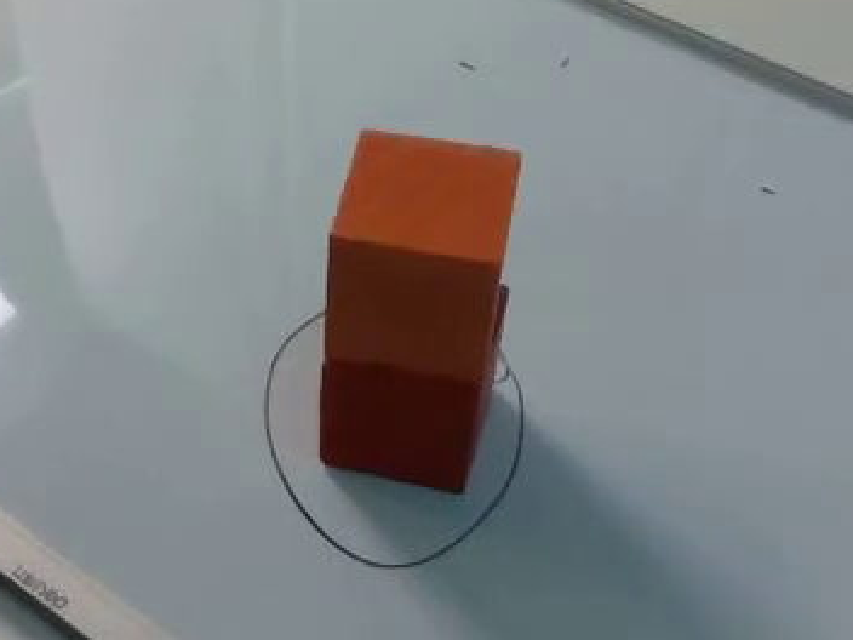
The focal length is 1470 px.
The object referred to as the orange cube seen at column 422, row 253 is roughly 68 mm long.
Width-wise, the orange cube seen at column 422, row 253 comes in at 48 mm.
